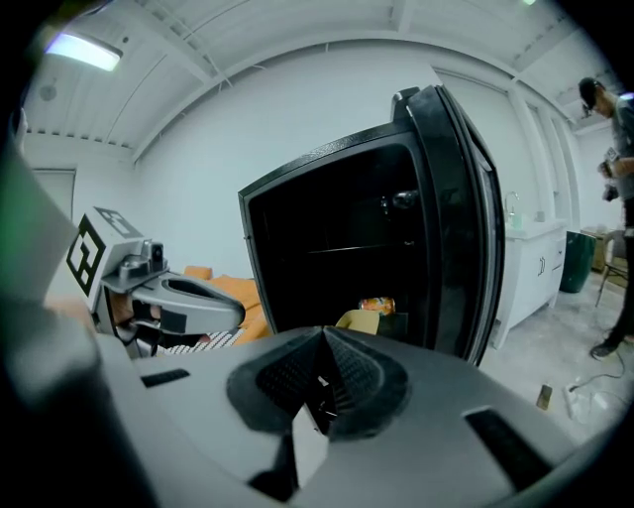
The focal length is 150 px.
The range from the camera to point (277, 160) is 0.990 meters.
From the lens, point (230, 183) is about 1.085 meters away.
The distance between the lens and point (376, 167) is 0.207 meters.
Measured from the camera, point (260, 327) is 0.670 meters away.
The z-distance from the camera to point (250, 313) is 0.905 meters.
